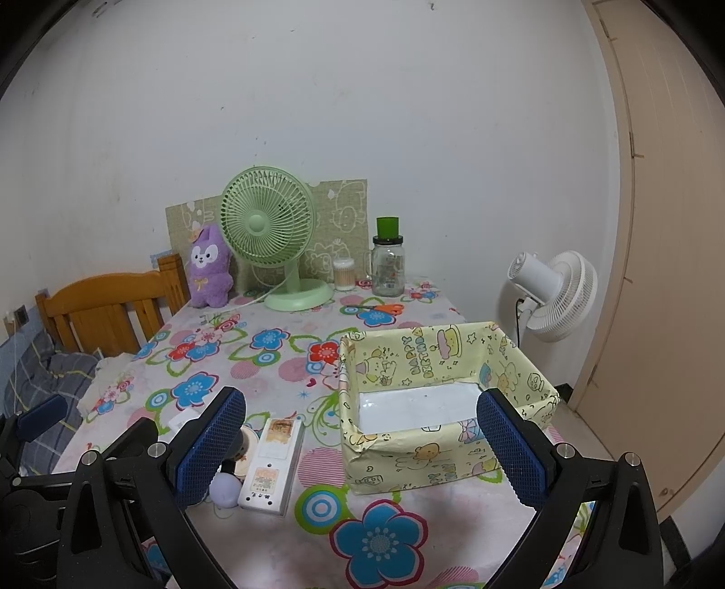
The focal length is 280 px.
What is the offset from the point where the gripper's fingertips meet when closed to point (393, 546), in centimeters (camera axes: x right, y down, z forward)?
(2.8, 16.7, 4.7)

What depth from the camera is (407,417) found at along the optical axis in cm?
31.5

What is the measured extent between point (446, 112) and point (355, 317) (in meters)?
0.625

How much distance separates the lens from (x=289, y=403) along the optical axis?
35.7cm

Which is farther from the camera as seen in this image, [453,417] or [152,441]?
[453,417]

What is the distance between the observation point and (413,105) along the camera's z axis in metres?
0.602

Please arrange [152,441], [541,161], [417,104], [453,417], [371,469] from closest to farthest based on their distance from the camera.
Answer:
1. [152,441]
2. [371,469]
3. [453,417]
4. [417,104]
5. [541,161]

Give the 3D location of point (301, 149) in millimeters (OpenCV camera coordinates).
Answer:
(-155, -421, 634)

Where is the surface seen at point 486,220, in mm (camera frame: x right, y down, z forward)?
(382, -273, 755)

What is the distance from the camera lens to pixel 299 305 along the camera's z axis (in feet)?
2.063

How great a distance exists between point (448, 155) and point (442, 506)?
2.594ft

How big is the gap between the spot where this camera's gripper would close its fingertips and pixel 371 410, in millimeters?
217

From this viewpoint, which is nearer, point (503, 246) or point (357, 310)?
point (357, 310)

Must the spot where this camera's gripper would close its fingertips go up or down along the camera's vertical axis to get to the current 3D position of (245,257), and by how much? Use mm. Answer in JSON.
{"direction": "up", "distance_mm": 153}

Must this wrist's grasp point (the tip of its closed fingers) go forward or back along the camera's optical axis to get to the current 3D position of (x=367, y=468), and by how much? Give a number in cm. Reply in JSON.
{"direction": "forward", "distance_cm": 7.0}

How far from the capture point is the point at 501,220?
0.757 m

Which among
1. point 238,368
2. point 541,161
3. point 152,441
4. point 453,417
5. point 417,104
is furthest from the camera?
point 541,161

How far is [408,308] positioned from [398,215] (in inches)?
11.24

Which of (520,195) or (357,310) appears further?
(520,195)

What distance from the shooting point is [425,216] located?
0.740 metres

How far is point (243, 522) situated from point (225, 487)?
0.132 feet

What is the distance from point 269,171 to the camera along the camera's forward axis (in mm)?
469

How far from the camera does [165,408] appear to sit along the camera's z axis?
12.94 inches

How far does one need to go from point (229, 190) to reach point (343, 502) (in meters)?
0.567

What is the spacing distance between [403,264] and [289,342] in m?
0.326

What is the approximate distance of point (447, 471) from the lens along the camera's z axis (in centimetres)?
21.7

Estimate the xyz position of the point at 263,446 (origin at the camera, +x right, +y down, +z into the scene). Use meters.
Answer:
(-0.106, 0.147, 0.265)
